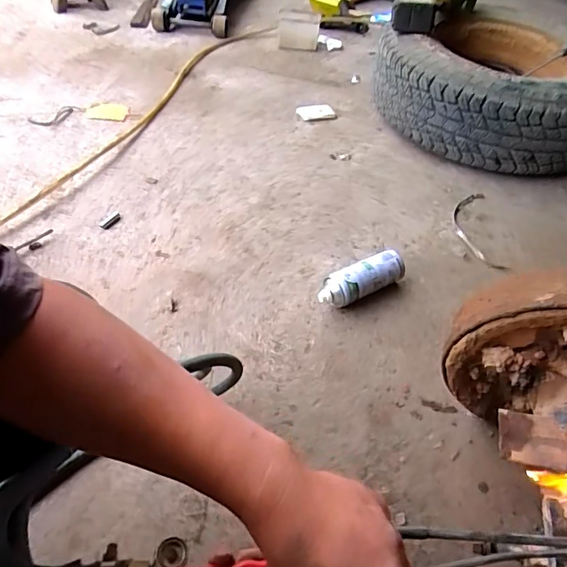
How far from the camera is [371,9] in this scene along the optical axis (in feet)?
5.945

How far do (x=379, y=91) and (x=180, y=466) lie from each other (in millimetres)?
1158

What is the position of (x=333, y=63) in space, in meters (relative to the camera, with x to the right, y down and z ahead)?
(0.171, -0.748, 1.513)

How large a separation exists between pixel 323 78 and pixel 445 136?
541 mm

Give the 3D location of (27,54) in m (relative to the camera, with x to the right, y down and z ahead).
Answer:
(-0.799, -0.720, 1.431)

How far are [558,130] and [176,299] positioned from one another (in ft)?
3.045

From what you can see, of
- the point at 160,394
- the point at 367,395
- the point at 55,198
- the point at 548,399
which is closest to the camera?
the point at 160,394

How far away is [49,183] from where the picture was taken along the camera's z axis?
1052 millimetres

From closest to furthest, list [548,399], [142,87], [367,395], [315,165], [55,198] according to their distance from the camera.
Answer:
1. [548,399]
2. [367,395]
3. [55,198]
4. [315,165]
5. [142,87]

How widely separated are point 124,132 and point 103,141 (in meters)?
0.064

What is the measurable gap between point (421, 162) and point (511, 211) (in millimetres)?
255

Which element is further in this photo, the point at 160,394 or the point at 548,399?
the point at 548,399

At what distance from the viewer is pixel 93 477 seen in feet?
2.175

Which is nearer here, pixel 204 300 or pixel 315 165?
pixel 204 300

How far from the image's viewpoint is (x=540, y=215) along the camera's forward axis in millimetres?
1087

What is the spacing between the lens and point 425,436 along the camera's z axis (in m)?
0.728

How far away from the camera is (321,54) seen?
60.80 inches

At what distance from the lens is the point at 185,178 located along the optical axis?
109.3 cm

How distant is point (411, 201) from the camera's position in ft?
3.579

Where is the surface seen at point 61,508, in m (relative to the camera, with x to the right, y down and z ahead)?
(-0.296, 0.300, 0.645)

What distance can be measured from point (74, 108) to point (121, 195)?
15.60 inches

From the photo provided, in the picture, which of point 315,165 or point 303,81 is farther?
point 303,81

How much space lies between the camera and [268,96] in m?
1.325
